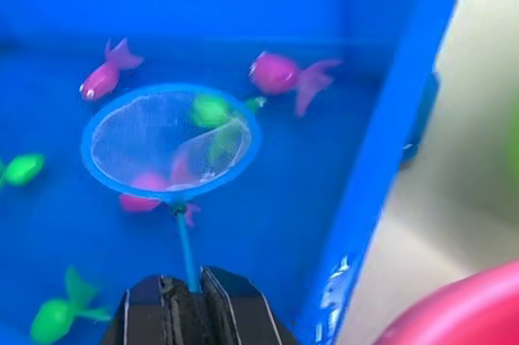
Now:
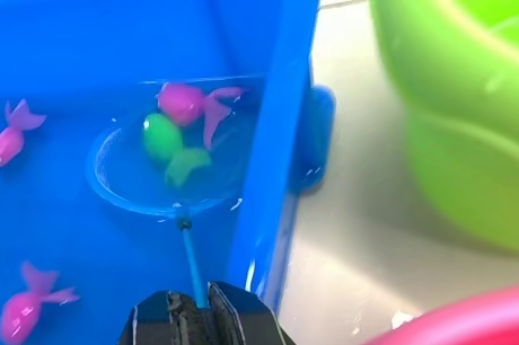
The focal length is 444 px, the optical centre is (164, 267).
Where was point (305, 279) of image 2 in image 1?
[381, 250]
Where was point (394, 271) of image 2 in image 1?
[474, 254]
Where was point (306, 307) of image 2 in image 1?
[378, 276]
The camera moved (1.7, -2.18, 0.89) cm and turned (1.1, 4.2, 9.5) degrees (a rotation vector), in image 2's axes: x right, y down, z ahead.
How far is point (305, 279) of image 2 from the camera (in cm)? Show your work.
Match in image 1: (381, 250)
Lens distortion: small
Corrected for the turn = (381, 250) rotated by (-1.1, -4.2, -9.5) degrees = (337, 227)
Shift in y = 227 − 279 = -52 px
Pixels from centre = 227 − 267 = -40 px
Depth = (focal length × move down − pixels from centre × move ahead) / shift = (444 × (-2.18) − (-40) × 0.89) / (-52) = (-967.92 − (-35.6)) / (-52) = -932.32 / (-52) = 17.9 cm
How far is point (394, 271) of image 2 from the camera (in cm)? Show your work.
Match in image 1: (474, 254)
Lens distortion: too large to triangulate
Depth by eye ≈ 16.9 cm
